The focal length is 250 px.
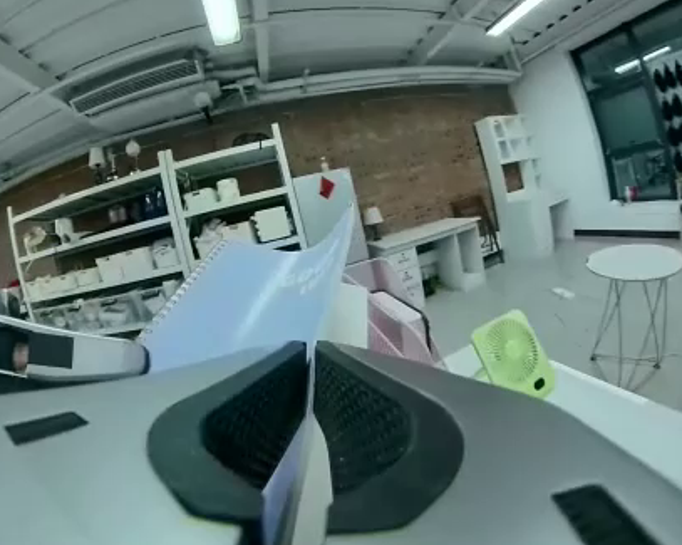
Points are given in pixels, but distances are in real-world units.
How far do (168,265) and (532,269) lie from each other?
3875mm

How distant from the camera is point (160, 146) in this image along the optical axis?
2.130 meters

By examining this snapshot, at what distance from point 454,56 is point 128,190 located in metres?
4.451

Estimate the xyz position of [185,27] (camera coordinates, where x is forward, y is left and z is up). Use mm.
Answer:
(1167, 1211, 1892)

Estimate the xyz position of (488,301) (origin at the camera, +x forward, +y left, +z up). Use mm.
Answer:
(2457, -1486, -328)

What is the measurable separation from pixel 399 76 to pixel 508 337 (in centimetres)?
300.1

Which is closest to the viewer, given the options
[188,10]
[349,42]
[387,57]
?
[188,10]

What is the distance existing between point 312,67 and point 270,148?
55.99 inches

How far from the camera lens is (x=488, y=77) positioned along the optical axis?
106.18 inches

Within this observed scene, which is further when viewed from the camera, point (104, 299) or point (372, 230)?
point (372, 230)

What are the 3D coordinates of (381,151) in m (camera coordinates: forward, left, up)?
(2.770, -0.508, 1.412)

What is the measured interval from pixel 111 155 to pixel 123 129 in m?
0.557

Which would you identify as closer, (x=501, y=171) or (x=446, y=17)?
(x=446, y=17)

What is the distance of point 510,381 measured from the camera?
411mm

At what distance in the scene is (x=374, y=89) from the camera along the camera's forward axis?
260.9cm

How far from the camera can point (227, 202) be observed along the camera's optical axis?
191.5cm

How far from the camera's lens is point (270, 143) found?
184.4 centimetres

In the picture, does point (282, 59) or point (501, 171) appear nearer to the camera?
point (282, 59)

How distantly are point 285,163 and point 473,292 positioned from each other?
2361 mm

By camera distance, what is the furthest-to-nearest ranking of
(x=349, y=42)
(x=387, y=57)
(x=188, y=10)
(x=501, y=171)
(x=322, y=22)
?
1. (x=501, y=171)
2. (x=387, y=57)
3. (x=349, y=42)
4. (x=322, y=22)
5. (x=188, y=10)

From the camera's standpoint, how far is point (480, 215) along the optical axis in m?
3.202

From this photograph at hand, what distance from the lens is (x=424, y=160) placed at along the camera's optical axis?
293.2 cm

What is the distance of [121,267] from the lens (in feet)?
5.759
